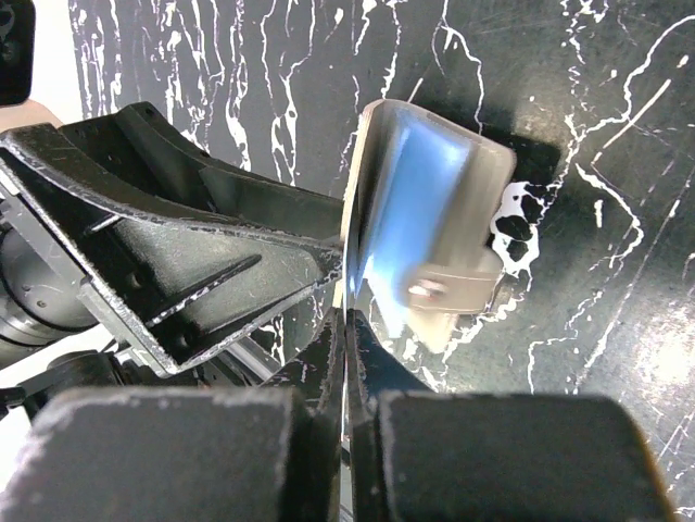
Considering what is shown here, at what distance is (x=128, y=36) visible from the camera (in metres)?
0.39

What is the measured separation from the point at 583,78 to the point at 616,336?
10.5 centimetres

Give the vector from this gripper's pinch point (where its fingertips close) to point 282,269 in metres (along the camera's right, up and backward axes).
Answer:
(-0.025, 0.018, -0.015)

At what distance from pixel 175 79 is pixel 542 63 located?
0.987 ft

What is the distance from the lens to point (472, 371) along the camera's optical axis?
23.1 centimetres

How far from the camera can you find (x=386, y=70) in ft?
0.72

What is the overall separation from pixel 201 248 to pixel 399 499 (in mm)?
144

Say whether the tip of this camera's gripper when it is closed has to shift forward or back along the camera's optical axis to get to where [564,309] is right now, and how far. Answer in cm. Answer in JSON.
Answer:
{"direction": "forward", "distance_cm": 4.0}

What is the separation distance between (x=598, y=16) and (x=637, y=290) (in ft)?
0.34

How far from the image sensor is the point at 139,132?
19.6cm

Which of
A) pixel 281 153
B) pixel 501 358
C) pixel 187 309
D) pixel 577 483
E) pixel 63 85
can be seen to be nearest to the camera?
pixel 577 483

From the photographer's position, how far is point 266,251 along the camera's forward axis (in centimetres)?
16.1

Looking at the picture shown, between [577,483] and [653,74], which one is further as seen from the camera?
[653,74]

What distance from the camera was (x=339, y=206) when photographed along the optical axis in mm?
211

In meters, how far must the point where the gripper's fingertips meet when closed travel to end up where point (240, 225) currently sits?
0.05

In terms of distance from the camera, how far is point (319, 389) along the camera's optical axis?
80 millimetres

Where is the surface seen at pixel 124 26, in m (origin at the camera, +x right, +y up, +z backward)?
(-0.211, 0.221, -0.390)

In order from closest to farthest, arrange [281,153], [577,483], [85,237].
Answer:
[577,483] → [85,237] → [281,153]

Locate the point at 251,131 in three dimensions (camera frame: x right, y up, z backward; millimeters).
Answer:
(-72, 97, -305)

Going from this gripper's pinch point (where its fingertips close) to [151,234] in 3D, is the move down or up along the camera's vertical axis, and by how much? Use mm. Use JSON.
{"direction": "up", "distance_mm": 31}

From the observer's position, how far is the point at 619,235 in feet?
0.55

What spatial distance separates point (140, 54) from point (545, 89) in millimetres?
364

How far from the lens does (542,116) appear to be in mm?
176

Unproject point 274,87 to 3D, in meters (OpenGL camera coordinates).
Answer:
(-0.051, 0.117, -0.278)

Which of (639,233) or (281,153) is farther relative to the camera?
(281,153)

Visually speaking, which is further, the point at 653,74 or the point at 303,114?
the point at 303,114

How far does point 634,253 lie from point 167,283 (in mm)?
183
